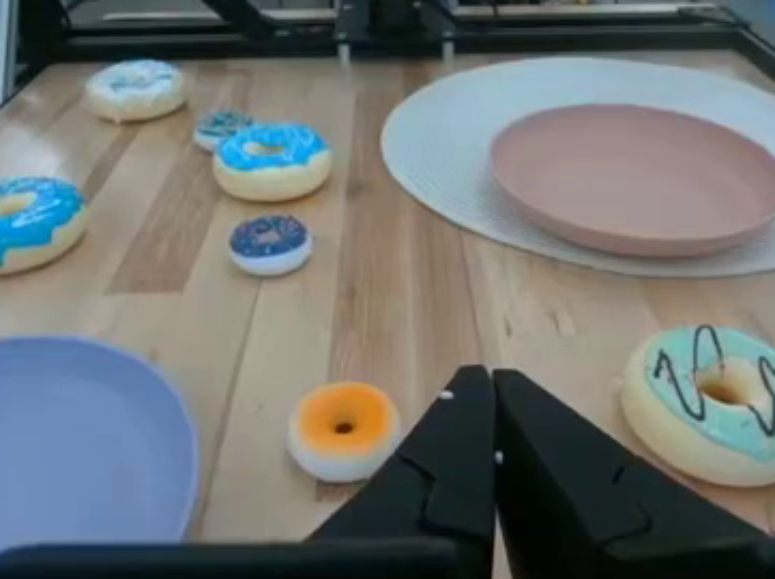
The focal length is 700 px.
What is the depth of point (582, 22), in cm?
77.4
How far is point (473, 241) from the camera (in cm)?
43.9
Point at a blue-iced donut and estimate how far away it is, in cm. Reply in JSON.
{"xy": [271, 239], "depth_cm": 41.5}
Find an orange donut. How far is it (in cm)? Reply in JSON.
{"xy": [346, 427], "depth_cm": 30.1}
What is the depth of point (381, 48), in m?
0.713
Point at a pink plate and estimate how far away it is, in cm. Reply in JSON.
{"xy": [632, 176], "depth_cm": 48.8}
